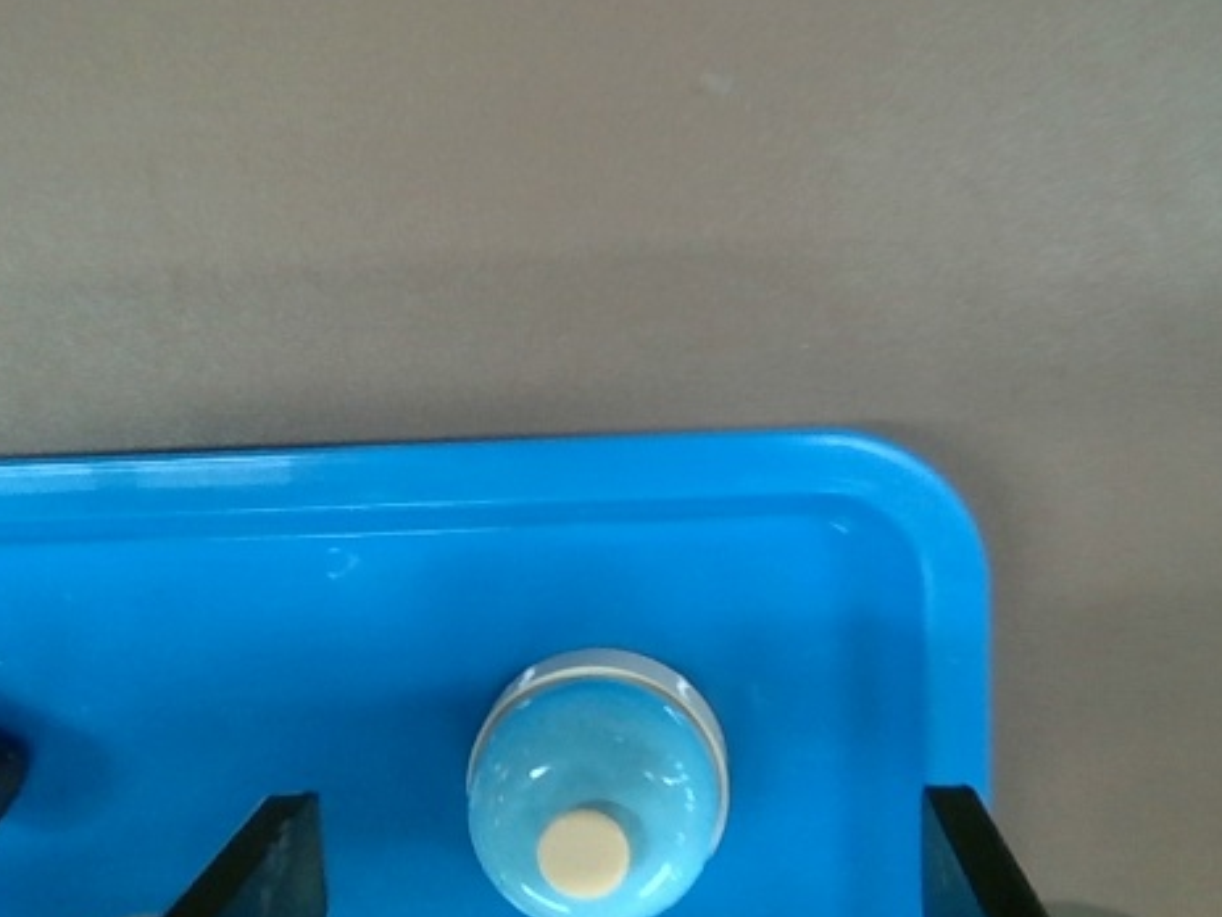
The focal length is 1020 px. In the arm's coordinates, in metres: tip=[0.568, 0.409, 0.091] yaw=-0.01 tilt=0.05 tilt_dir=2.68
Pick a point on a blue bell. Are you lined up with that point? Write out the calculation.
Blue bell: at (593, 791)
Where the gripper would land: (657, 640)
Gap right in the image ≈ -0.012 m
Gap up in the image ≈ -0.024 m
Image right, in the arm's axes = (cos(yaw), sin(yaw)) = (cos(-0.01), sin(-0.01)) = (1.000, -0.010)
Image up, in the arm's axes = (-sin(yaw), cos(yaw)) = (0.010, 1.000)
Move = gap right × image right + gap up × image up = -0.012 × (1.000, -0.010) + (-0.024) × (0.010, 1.000) = (-0.012, -0.024) m
Goal = tip + move = (0.568, 0.409) + (-0.012, -0.024) = (0.556, 0.385) m
Length of the move = √((-0.012)² + (-0.024)²) = 0.027 m
Lined up (within 0.02 m)? 0.027 ≥ 0.02, so no
